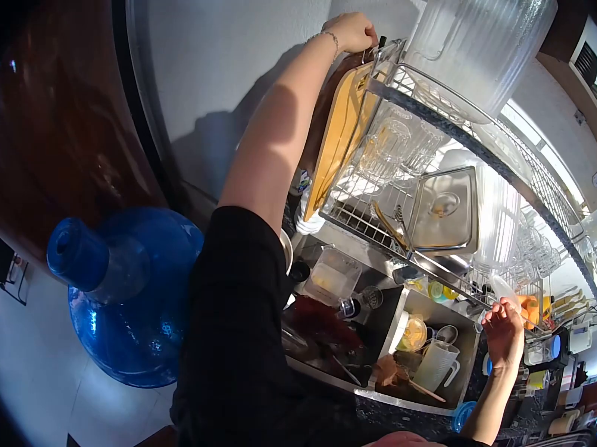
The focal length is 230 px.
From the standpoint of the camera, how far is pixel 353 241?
742 millimetres

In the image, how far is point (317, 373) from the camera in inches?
20.10

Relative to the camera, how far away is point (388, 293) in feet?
2.47

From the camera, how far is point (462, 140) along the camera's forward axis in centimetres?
19.4

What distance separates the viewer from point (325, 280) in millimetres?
805

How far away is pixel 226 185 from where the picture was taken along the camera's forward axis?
184 mm

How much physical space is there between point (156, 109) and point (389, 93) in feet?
4.00

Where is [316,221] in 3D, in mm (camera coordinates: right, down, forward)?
(53, -5, 660)

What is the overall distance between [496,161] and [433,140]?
0.800 ft

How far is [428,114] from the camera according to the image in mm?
196

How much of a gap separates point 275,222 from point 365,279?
0.70m

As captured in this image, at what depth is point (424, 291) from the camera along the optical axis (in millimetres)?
713

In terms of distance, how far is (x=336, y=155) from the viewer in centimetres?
39.0

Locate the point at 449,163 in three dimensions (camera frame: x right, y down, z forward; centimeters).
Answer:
(38.9, -15.8, 48.4)

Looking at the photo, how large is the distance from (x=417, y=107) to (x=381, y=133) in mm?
200

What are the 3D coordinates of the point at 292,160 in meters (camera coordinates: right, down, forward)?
(-0.006, -0.060, 0.213)
